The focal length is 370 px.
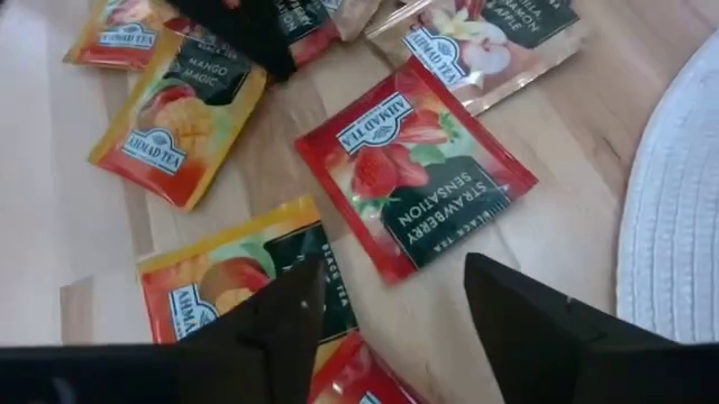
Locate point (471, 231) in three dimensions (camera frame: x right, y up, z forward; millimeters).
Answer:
(40, -10, 132)

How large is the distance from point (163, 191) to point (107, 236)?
31 millimetres

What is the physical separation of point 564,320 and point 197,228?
13.5 cm

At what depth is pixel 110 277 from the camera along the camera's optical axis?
0.486ft

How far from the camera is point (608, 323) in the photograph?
0.210 feet

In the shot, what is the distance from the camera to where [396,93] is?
0.154 meters

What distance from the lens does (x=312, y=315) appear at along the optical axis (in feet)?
0.291

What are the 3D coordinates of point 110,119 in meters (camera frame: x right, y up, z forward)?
(-0.123, 0.042, 0.177)

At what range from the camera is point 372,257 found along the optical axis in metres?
0.134

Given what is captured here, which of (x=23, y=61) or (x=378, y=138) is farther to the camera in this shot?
(x=23, y=61)

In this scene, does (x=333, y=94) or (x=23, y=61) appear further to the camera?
(x=23, y=61)

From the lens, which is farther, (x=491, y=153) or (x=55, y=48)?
(x=55, y=48)

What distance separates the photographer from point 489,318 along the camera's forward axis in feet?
0.293

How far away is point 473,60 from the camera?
15.4 centimetres

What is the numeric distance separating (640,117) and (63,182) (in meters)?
0.249

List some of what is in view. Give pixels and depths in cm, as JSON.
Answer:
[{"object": "mango sachet", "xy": [180, 118], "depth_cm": 16.2}]

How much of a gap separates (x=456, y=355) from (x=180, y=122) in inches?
5.81

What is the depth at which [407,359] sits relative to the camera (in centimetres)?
12.1
